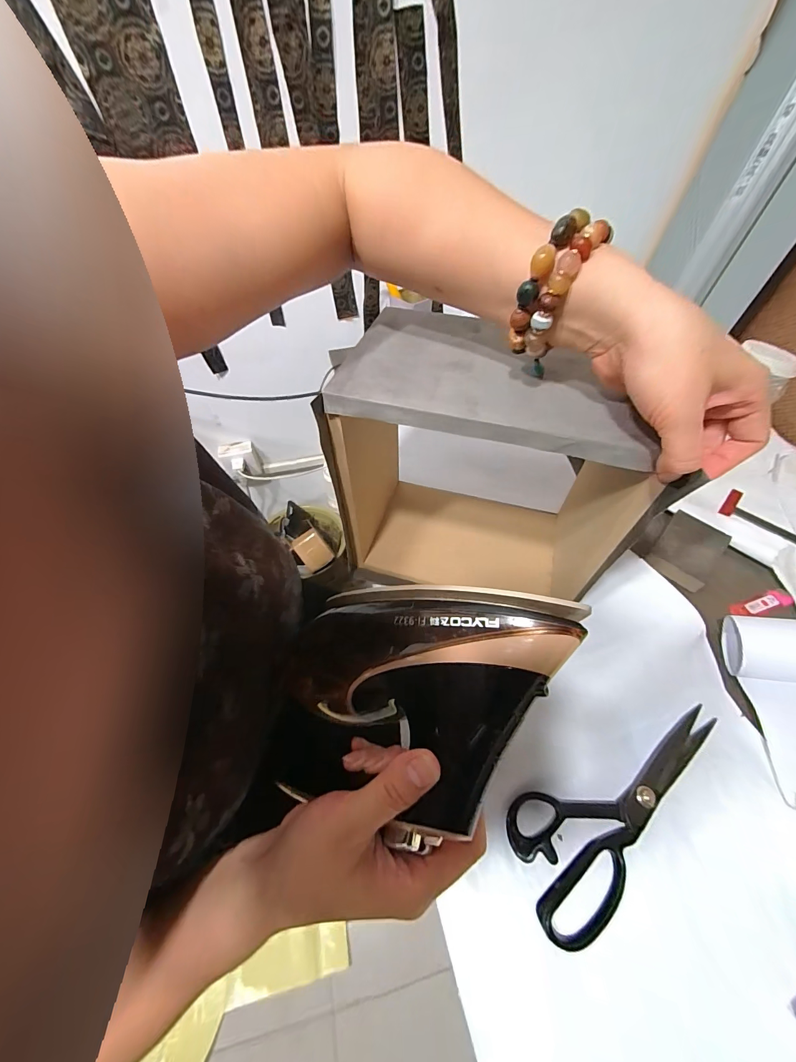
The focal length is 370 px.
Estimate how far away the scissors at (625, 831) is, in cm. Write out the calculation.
Opposite edges: (698, 705), (567, 952)
Actual size across the view ≈ 24.9 cm
Apparent size = sqrt((698 - 567)^2 + (952 - 705)^2) = 280 px
Distance = focal length * actual size / apparent size = 370 * 24.9 / 280 = 32.9 cm
